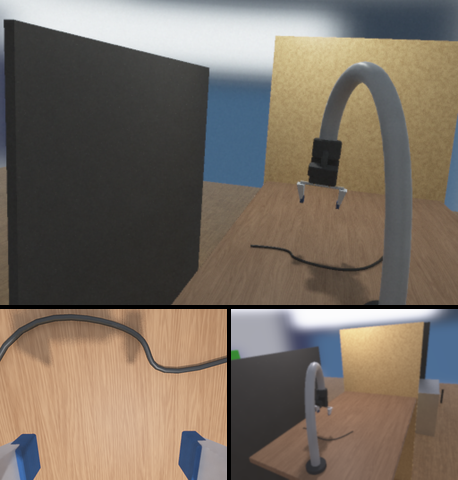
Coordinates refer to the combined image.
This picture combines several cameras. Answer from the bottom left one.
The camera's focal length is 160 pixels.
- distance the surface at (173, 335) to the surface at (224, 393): 99 millimetres.
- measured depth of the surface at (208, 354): 186 millimetres.
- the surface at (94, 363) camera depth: 181 millimetres.
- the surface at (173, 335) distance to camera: 179 millimetres.
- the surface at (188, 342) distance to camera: 182 millimetres.
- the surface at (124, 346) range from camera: 179 millimetres.
